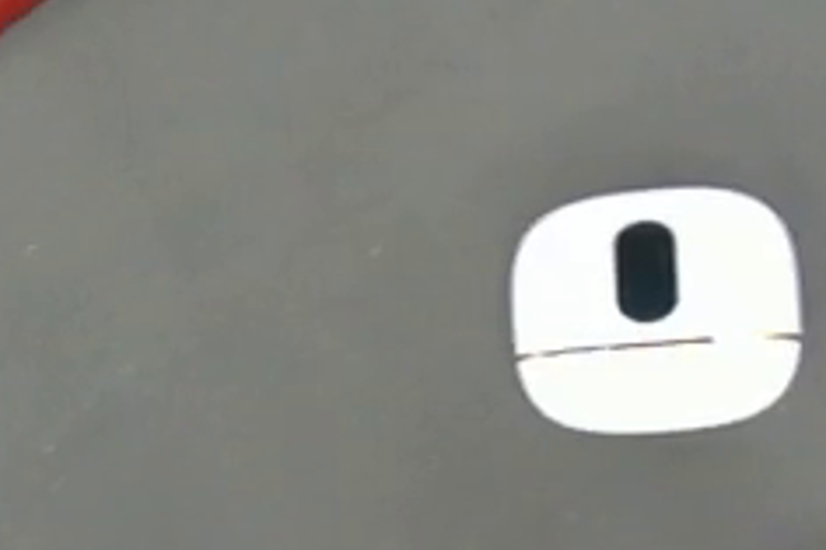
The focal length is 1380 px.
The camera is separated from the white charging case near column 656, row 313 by 25 cm.
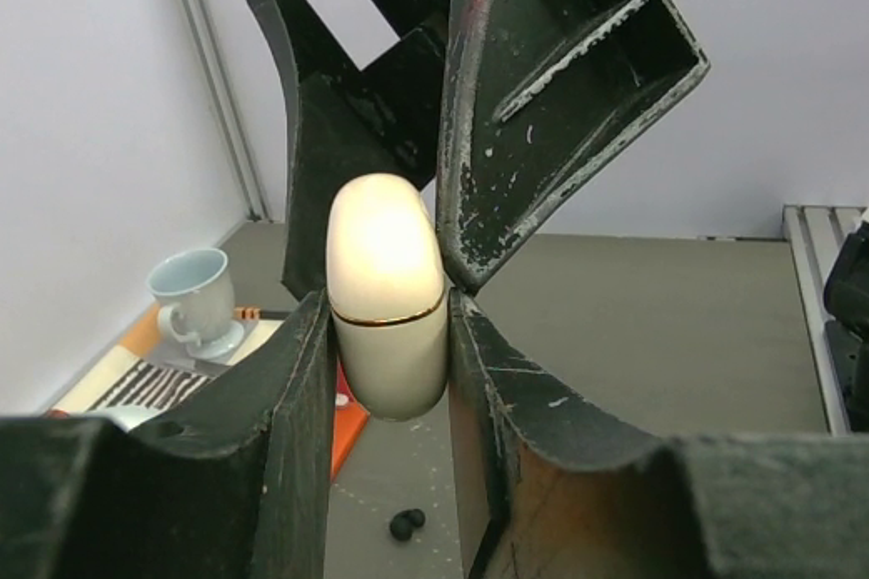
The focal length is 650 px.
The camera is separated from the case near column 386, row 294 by 11 cm.
